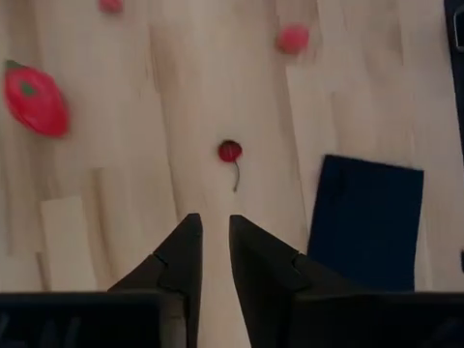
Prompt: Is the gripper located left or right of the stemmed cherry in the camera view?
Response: Left

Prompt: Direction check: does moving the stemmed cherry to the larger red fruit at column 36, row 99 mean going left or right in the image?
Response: Left

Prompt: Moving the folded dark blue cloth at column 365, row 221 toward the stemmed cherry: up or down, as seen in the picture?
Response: Up

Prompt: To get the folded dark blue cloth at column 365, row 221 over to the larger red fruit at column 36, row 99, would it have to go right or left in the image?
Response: Left

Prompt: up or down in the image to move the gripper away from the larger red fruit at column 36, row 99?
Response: Down

